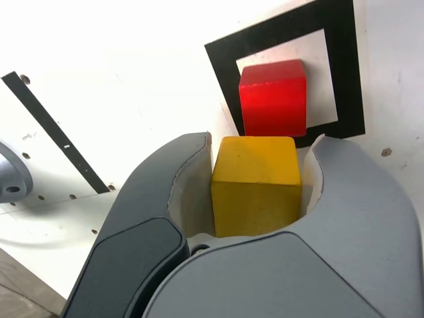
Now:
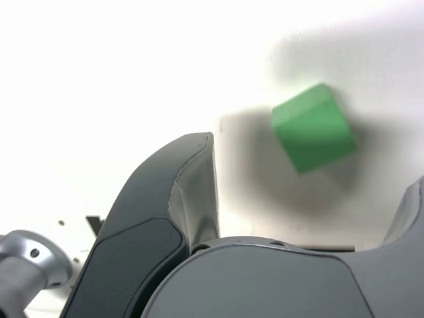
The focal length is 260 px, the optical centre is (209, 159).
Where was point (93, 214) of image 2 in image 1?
[8, 72]
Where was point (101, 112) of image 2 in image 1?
out of view
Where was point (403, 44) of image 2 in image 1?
out of view
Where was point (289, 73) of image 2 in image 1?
out of view
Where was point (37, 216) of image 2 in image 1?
out of view
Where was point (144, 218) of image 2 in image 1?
on the gripper
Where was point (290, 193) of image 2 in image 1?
out of view
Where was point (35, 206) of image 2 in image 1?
out of view
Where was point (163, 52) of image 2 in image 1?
out of view
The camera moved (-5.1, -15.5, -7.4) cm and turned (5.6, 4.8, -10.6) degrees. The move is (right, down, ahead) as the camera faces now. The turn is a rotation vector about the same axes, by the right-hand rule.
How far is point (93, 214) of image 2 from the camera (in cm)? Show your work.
Match in image 1: (8, 72)
Lens distortion: small
With the camera's turn undone = (8, 72) rotated by (-5.6, -4.8, 10.6) degrees = (-3, 56)
Disparity in y = 56 - 214 = -158 px
Pixels from centre = 56 - 159 = -103 px
Depth = (focal length · move down - pixels from centre · move ahead) / disparity = (260 · (-15.5) - (-103) · (-7.4)) / (-158) = (-4030 - 762.2) / (-158) = -4792.2 / (-158) = 30.3 cm
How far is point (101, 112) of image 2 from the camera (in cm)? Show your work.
Match in image 1: out of view, so can't triangulate
Depth by eye ≈ 23.1 cm
